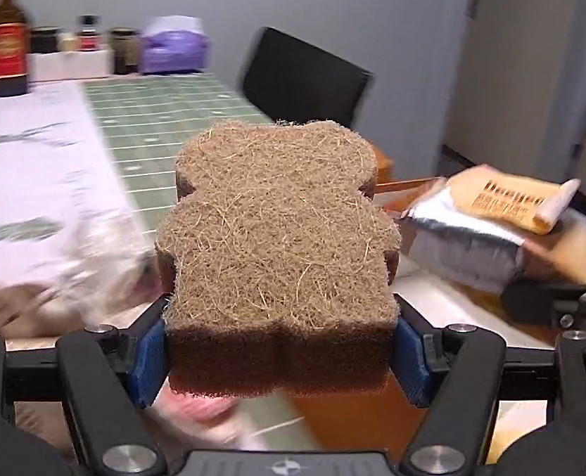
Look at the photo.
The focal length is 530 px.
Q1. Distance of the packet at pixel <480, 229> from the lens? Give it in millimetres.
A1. 202 mm

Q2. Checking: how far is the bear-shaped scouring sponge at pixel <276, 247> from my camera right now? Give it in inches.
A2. 5.6 in

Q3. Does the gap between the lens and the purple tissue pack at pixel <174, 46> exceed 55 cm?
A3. Yes

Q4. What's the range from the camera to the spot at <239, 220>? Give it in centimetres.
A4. 14.9 cm

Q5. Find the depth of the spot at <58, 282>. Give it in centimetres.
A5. 45.5 cm

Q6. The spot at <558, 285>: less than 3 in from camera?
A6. No

